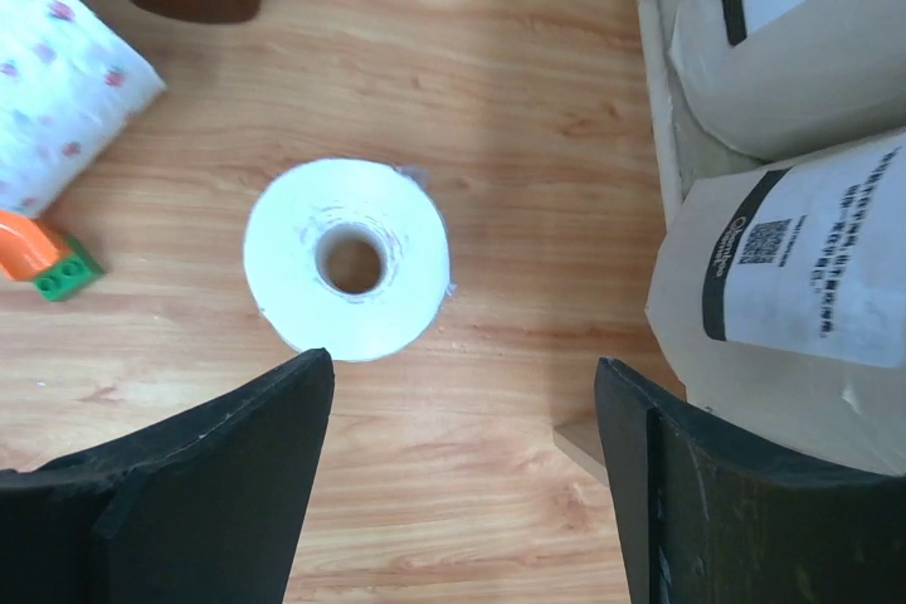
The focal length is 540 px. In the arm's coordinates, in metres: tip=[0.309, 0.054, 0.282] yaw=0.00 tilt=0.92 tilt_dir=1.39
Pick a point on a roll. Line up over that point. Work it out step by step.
Roll: at (341, 208)
Spot straight below the gripper: (412, 337)
Offset right in the image ~ -0.037 m
Offset up in the image ~ 0.069 m
Image right, in the arm's axes = (cos(yaw), sin(yaw)) = (cos(0.00), sin(0.00)) = (1.000, 0.000)
Image up, in the arm's axes = (-sin(yaw), cos(yaw)) = (0.000, 1.000)
Move = offset right * image right + offset up * image up = -0.037 * (1.000, 0.000) + 0.069 * (0.000, 1.000) = (-0.037, 0.069) m
Goal = tip + move = (0.309, 0.054) + (-0.037, 0.069) = (0.272, 0.123) m
Distance to move = sqrt((-0.037)**2 + 0.069**2) = 0.078 m
Lined up already (within 0.02 m)? 0.078 >= 0.02, so no
